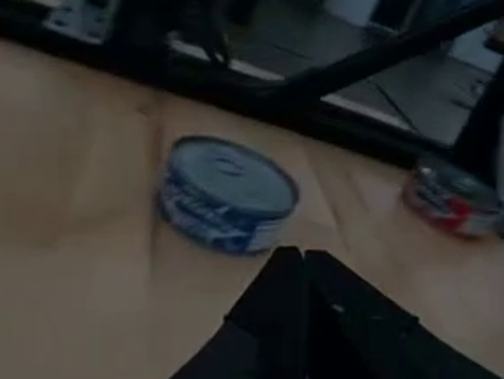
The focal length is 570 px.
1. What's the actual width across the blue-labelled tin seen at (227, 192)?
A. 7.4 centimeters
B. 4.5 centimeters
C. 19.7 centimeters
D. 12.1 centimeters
A
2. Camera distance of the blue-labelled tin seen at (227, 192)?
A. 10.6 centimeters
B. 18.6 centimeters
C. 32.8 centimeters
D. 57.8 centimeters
C
